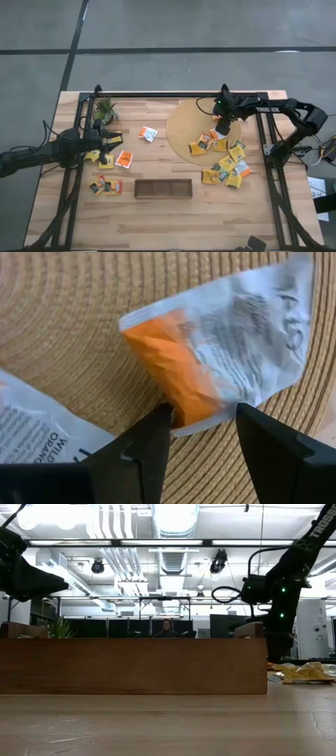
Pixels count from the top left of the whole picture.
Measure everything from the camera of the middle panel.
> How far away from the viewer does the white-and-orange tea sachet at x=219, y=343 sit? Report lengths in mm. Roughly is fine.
Approximately 102 mm.
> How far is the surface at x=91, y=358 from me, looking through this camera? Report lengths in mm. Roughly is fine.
Approximately 101 mm.
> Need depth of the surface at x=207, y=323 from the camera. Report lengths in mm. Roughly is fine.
Approximately 99 mm.
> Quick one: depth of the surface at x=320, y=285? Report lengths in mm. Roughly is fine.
Approximately 120 mm.
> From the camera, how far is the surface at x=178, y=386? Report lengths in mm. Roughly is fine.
Approximately 98 mm.
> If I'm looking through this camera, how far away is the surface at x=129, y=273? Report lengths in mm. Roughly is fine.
Approximately 99 mm.
